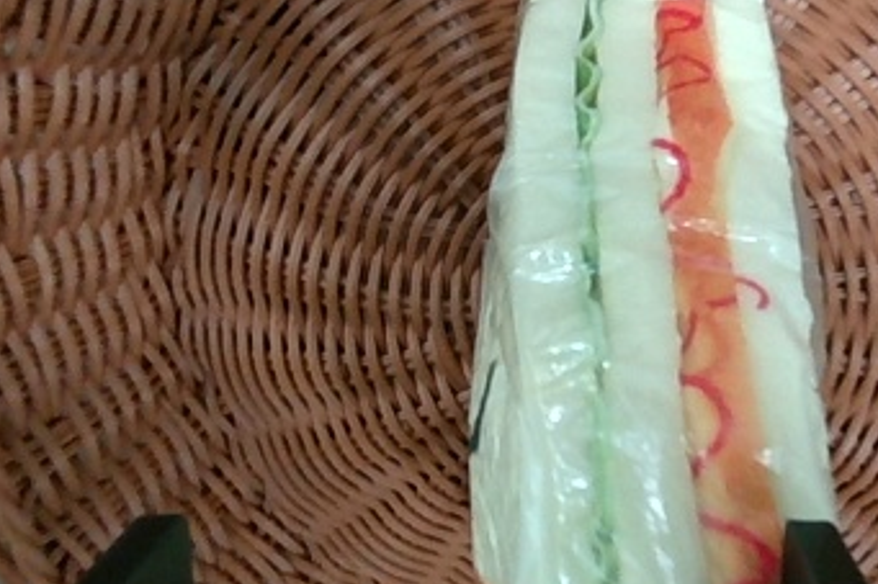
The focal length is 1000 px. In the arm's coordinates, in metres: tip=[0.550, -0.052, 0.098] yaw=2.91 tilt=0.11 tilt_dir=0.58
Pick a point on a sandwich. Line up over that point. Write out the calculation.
Sandwich: at (639, 430)
Going straight down, the gripper lands at: (494, 533)
Error right in the image ≈ 0.024 m
Error up in the image ≈ 0.022 m
Image right, in the arm's axes = (cos(yaw), sin(yaw)) = (cos(2.91), sin(2.91)) = (-0.973, 0.230)
Image up, in the arm's axes = (-sin(yaw), cos(yaw)) = (-0.230, -0.973)
Move = error right × image right + error up × image up = 0.024 × (-0.973, 0.230) + 0.022 × (-0.230, -0.973) = (-0.028, -0.016) m
New position = tip + move = (0.550, -0.052) + (-0.028, -0.016) = (0.522, -0.068) m
Distance to move = √((-0.028)² + (-0.016)²) = 0.032 m
Lined up already (within 0.02 m)? 0.032 ≥ 0.02, so no
